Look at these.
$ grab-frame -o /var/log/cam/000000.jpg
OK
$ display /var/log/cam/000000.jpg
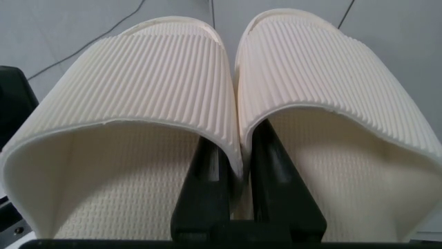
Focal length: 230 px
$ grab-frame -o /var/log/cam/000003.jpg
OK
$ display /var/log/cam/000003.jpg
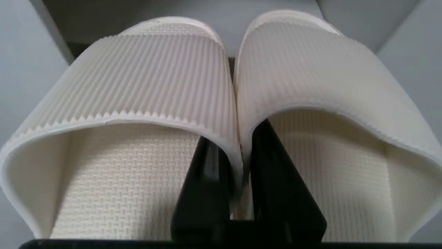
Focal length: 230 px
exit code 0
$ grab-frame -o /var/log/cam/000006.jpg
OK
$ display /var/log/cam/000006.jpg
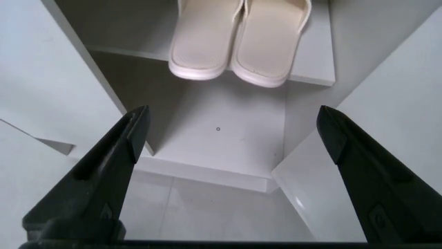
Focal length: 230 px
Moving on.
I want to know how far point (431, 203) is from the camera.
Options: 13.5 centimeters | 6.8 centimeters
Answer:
6.8 centimeters
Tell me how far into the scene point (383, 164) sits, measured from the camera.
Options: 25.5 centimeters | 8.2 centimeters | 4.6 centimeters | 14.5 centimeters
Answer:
8.2 centimeters
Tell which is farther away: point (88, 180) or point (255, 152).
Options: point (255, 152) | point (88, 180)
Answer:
point (255, 152)
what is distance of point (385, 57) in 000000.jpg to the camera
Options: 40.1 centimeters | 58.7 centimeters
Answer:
40.1 centimeters
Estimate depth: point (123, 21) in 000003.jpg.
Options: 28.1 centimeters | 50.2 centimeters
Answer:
28.1 centimeters
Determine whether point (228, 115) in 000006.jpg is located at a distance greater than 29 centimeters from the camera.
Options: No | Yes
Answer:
Yes
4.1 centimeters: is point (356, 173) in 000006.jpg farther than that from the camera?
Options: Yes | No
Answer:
Yes
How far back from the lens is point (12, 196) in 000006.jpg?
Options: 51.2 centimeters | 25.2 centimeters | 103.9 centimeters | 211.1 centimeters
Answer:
51.2 centimeters
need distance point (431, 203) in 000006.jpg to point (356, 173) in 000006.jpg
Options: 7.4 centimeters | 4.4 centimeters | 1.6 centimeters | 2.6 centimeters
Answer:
2.6 centimeters
